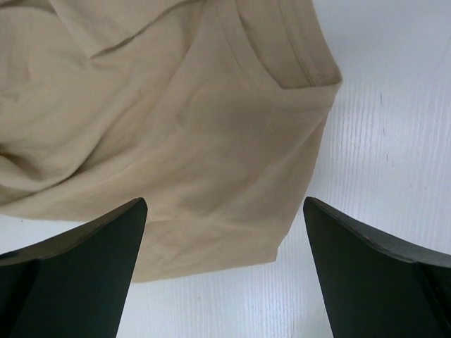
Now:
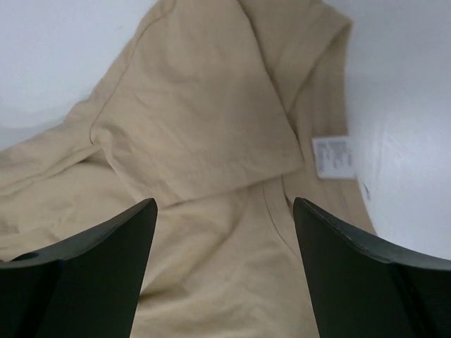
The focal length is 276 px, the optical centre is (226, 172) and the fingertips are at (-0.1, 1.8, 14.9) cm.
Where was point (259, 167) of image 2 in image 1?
out of view
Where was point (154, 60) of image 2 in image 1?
out of view
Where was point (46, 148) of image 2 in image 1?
out of view
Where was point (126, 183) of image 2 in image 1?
[66, 19]
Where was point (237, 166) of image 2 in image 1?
out of view
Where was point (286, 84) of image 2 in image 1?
out of view
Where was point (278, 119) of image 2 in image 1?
out of view
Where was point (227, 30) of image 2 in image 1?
out of view
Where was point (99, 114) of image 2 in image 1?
out of view
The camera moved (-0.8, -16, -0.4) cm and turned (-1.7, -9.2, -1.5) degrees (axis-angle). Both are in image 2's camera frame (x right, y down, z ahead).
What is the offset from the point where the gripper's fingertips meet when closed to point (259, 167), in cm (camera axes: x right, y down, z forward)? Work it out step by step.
Match in image 1: out of view, so can't triangulate
Estimated depth ≈ 23.0 cm
Right of the camera = (x - centre x) × depth / focal length = (259 - 226) × 23.0 / 276 = 2.8 cm
Down from the camera = (y - centre y) × depth / focal length = (167 - 172) × 23.0 / 276 = -0.4 cm
Offset = (right, down, depth) - fingertips = (2.8, -0.4, 23.0) - (-0.1, 1.8, 14.9) = (2.9, -2.2, 8.1) cm
Would the fingertips close on that exact spot? no
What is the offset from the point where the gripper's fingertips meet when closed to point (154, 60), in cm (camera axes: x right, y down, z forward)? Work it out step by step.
Match in image 1: out of view, so can't triangulate
Estimated depth ≈ 23.4 cm
Right of the camera = (x - centre x) × depth / focal length = (154 - 226) × 23.4 / 276 = -6.1 cm
Down from the camera = (y - centre y) × depth / focal length = (60 - 172) × 23.4 / 276 = -9.5 cm
Offset = (right, down, depth) - fingertips = (-6.1, -9.5, 23.4) - (-0.1, 1.8, 14.9) = (-6.0, -11.3, 8.5) cm
Would the fingertips close on that exact spot? no
